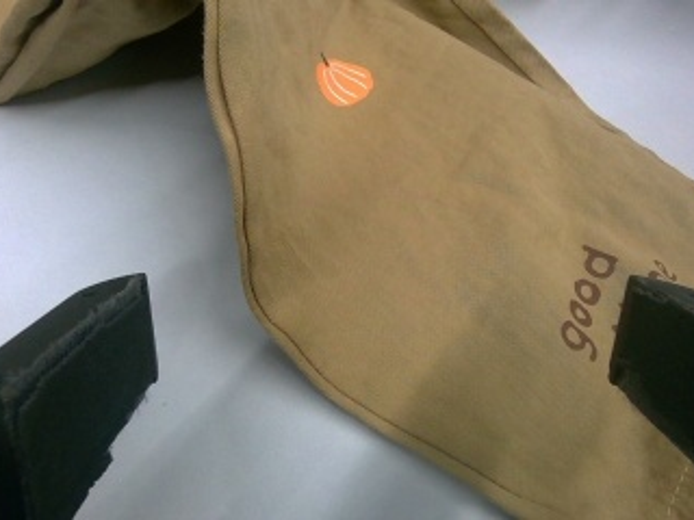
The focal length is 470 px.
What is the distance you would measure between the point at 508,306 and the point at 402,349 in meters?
0.038

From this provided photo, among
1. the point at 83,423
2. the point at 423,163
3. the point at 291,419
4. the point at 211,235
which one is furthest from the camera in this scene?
the point at 423,163

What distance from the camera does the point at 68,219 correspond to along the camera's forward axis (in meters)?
0.139

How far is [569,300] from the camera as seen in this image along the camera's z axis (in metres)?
0.150

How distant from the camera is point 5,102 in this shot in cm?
16.0

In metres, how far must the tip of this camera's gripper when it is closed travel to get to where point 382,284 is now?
0.030

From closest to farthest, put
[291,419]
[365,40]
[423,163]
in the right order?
[291,419] < [423,163] < [365,40]

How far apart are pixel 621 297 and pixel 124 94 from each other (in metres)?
0.184

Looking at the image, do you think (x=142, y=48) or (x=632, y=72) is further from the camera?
(x=632, y=72)

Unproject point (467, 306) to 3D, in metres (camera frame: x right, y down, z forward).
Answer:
(0.037, 0.014, 0.144)

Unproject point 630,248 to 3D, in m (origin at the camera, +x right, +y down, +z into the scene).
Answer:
(0.096, -0.004, 0.161)

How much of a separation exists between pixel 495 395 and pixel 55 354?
4.25 inches

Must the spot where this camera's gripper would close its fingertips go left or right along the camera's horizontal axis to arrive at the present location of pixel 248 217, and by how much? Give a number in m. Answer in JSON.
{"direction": "left", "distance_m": 0.038}

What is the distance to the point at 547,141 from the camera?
0.178 meters

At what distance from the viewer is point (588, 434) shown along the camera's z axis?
0.128 metres

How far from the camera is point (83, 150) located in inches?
6.06

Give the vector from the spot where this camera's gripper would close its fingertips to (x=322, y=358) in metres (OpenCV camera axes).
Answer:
(-0.015, 0.019, 0.015)

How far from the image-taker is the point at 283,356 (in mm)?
127

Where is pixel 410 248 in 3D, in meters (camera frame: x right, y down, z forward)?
(0.021, -0.004, 0.152)

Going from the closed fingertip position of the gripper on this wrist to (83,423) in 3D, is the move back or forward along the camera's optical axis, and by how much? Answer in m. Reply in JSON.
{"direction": "back", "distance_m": 0.049}

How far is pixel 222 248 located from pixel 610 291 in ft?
0.404

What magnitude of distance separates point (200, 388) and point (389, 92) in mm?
132

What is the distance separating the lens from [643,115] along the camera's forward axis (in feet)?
0.678

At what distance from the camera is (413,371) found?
0.130 m

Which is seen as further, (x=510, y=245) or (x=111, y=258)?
(x=510, y=245)

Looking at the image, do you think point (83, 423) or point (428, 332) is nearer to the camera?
point (83, 423)

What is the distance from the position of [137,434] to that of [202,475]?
0.019m
